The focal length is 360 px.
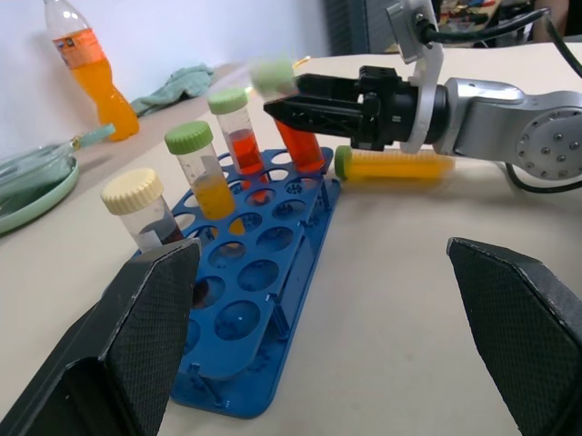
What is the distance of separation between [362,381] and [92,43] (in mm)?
664

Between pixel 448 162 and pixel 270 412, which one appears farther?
pixel 448 162

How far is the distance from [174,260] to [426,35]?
0.786 ft

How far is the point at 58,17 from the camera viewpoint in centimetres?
56.8

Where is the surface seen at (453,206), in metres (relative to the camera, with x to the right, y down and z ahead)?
(0.133, -0.010, 0.305)

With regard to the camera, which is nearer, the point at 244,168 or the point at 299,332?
the point at 299,332

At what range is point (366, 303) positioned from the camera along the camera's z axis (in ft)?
0.820

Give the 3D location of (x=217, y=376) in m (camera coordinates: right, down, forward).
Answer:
(-0.040, 0.081, 0.183)

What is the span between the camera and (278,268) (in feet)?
0.777

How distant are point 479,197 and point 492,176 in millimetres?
34

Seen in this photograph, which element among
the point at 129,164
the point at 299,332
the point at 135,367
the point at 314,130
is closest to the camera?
the point at 135,367

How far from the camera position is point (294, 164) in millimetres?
343

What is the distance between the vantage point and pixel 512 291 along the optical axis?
0.073 metres

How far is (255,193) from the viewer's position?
12.68 inches

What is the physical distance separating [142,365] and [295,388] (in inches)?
6.64

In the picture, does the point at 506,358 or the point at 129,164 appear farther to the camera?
the point at 129,164

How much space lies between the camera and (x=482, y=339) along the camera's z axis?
86mm

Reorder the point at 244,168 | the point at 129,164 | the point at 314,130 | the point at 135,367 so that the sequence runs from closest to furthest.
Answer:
the point at 135,367
the point at 314,130
the point at 244,168
the point at 129,164

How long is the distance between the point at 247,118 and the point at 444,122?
16.9 centimetres

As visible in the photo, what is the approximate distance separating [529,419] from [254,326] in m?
0.155

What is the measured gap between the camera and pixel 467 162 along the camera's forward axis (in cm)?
34.8

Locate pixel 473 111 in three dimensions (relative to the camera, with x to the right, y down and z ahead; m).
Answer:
(0.133, -0.081, 0.270)

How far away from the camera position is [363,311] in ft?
0.807
